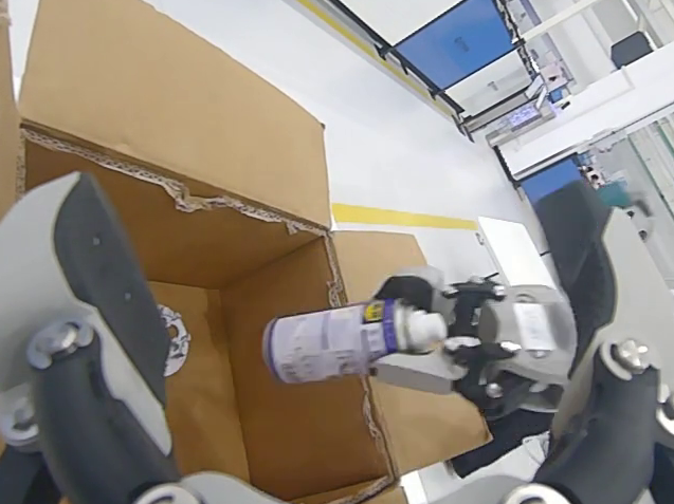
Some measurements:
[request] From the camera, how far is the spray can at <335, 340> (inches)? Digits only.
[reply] 11.9
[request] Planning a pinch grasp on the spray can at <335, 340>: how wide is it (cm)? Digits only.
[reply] 4.1
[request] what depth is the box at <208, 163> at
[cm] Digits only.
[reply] 38.3
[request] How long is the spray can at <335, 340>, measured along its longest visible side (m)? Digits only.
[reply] 0.112
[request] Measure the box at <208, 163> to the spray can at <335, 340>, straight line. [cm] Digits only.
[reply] 16.9
